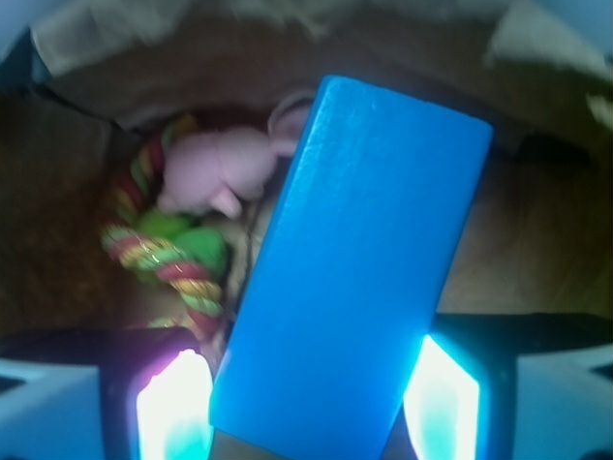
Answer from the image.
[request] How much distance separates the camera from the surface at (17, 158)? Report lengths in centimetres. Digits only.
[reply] 13.7
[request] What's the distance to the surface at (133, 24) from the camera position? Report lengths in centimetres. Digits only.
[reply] 8.7
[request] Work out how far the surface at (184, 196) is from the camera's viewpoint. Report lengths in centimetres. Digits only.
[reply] 15.9
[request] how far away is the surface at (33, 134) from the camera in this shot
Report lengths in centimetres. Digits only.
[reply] 14.1
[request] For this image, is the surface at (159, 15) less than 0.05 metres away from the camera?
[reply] no
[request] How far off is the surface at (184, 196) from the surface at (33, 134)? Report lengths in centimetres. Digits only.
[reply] 7.9
